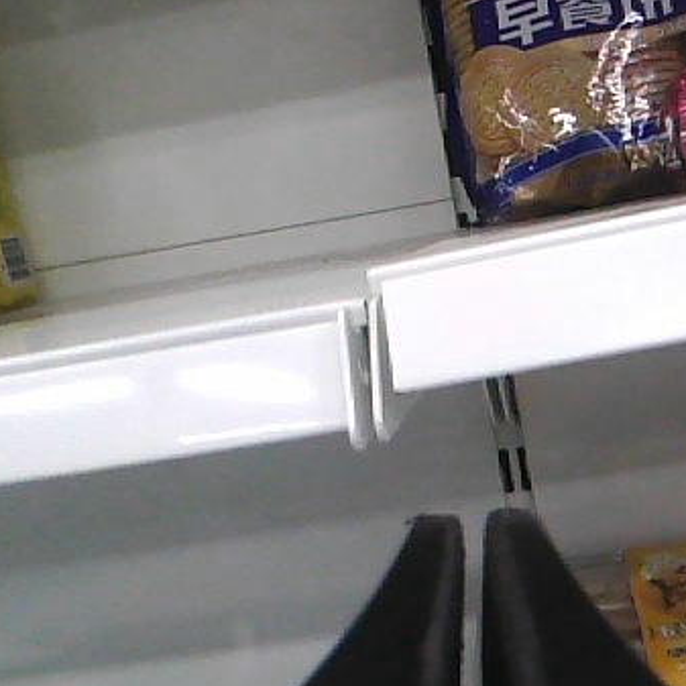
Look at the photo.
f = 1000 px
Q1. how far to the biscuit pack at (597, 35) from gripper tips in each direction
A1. I can touch the biscuit pack at (597, 35) with my fingertips by moving 7 cm right, 3 cm up and 40 cm forward.

